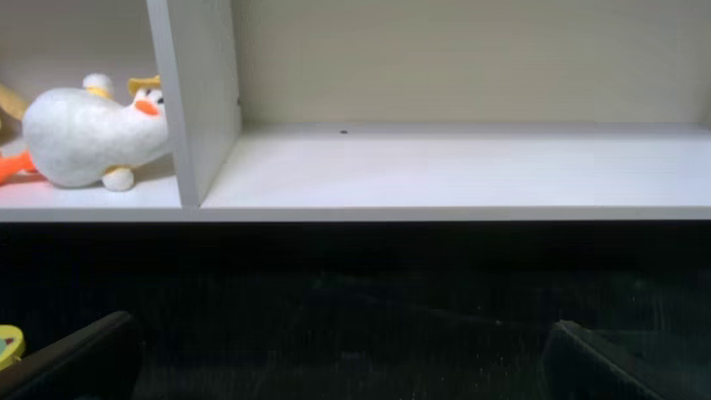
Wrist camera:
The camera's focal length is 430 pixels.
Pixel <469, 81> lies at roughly 47.2 cm from the camera.
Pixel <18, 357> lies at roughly 28.6 cm from the camera.
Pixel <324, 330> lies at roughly 32.6 cm from the camera.
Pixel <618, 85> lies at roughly 48.2 cm from the camera.
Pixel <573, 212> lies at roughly 32.8 cm from the camera.
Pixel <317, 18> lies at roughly 43.3 cm from the camera.
